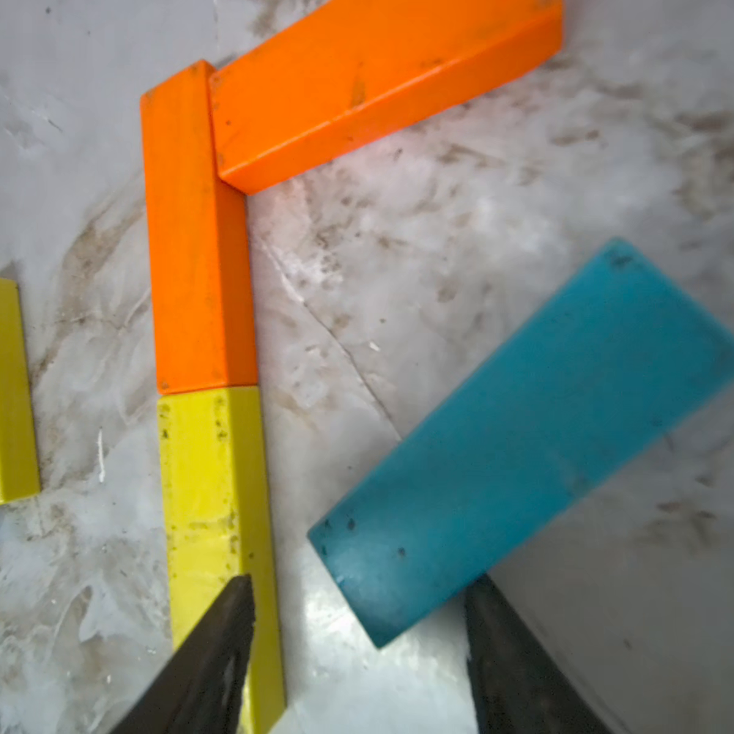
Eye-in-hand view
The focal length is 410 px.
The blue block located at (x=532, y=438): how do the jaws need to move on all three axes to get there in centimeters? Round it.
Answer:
right: 3 centimeters, up: 4 centimeters, forward: 0 centimeters
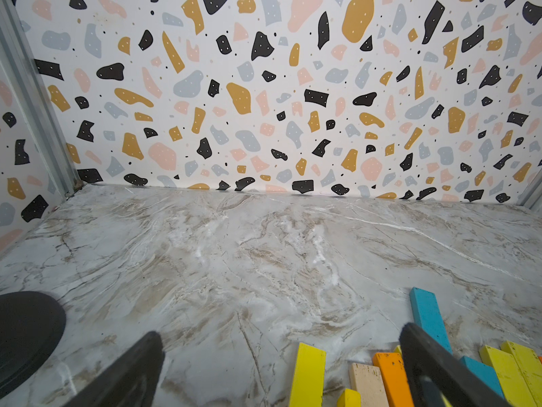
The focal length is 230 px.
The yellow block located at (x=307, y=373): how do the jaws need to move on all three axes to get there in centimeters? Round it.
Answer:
right: 3 centimeters, down: 15 centimeters, forward: 7 centimeters
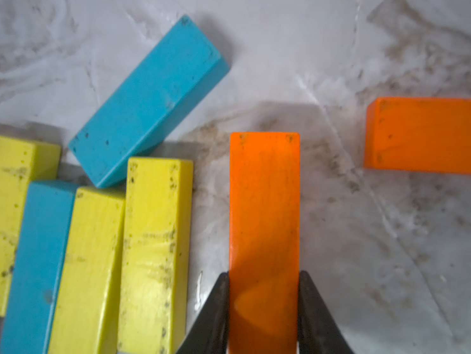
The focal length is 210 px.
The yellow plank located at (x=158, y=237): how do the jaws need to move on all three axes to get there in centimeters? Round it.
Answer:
left: 5 centimeters, up: 1 centimeter, forward: 2 centimeters
